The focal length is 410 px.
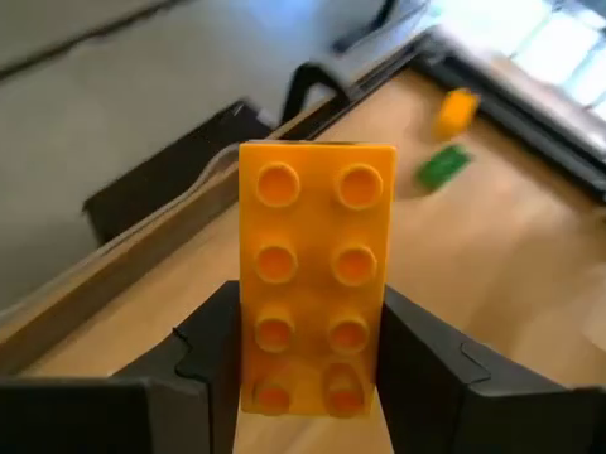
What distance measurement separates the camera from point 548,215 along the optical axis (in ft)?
1.620

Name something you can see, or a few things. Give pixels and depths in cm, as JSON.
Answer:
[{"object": "orange brick", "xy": [321, 273], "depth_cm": 8.6}]

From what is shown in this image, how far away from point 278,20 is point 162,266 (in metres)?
1.948

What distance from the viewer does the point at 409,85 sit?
554 mm

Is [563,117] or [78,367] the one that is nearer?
[78,367]

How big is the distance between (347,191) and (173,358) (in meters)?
0.045

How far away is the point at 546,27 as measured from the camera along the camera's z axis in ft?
7.199

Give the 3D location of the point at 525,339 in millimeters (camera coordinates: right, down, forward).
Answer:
(211, 108, 401)

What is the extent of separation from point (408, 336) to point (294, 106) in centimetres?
43.0

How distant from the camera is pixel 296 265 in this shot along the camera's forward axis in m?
0.084

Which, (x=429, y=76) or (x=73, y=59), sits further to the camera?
(x=73, y=59)

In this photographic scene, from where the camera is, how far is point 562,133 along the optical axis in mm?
544

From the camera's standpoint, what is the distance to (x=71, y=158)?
1327 mm

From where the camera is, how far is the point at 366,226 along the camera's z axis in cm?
8.5

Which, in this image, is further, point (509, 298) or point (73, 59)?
point (73, 59)

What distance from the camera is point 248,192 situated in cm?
8.2

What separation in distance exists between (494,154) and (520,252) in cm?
13.8

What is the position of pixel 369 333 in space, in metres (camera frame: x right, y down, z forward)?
(0.014, 0.023, 0.090)
